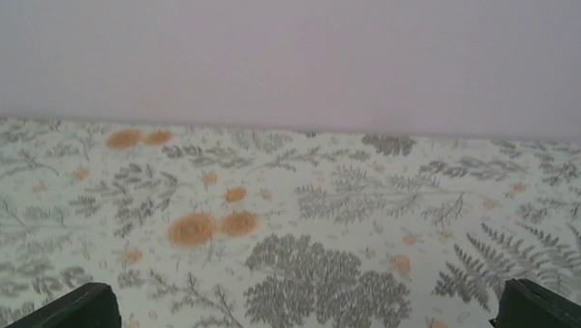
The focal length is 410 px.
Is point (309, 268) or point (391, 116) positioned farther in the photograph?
point (391, 116)

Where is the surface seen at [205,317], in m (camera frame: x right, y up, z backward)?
(-0.059, -0.109, -0.294)

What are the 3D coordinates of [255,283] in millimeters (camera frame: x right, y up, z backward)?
(-26, -91, -315)

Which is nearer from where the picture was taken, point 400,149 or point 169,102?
point 400,149

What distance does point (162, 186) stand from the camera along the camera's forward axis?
410 millimetres

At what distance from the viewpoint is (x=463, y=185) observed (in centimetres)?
38.8

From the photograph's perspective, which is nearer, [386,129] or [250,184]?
[250,184]

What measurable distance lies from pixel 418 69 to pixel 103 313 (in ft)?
1.25

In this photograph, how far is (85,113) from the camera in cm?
51.4

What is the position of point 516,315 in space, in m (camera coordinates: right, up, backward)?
(0.050, -0.034, -0.090)

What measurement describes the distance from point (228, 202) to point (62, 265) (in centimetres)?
14.3

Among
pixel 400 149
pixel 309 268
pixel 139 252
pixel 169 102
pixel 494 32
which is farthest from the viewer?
pixel 169 102

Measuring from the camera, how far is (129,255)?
34.4cm

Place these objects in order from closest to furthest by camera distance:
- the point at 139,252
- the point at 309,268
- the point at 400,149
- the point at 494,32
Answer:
the point at 309,268 → the point at 139,252 → the point at 494,32 → the point at 400,149

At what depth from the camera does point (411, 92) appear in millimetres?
428

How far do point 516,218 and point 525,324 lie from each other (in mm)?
305

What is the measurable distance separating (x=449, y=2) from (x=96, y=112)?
0.42 meters

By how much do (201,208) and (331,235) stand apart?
0.405ft

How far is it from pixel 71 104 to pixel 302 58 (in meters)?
0.30

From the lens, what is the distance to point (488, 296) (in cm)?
29.4

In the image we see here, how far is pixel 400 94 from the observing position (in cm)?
43.1

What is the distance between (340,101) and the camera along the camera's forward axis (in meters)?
0.45

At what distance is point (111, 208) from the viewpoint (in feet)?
1.28
